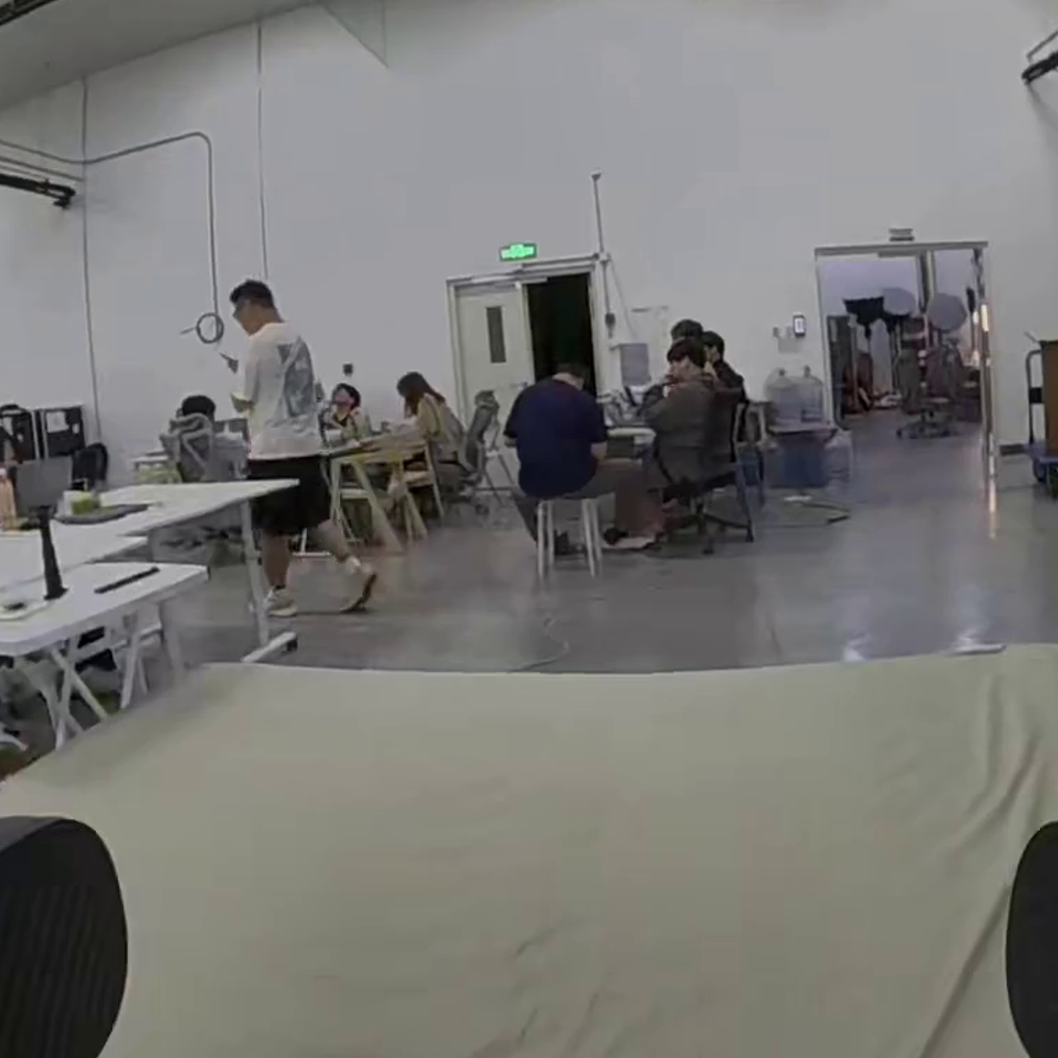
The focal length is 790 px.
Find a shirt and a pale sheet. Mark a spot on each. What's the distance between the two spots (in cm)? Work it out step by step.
Shirt: at (557, 422), depth: about 413.7 cm
Pale sheet: at (549, 1008), depth: about 67.0 cm
Difference across the image: about 67.9 cm
Depth difference = 413.7 - 67.0 = 346.7 cm
Straight-line distance = sqrt(difference across the image^2 + depth difference^2) = sqrt(67.9^2 + 346.7^2) = 353.3 cm
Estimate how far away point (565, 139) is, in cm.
723.9
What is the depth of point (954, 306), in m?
7.04
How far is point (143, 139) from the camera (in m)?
7.96
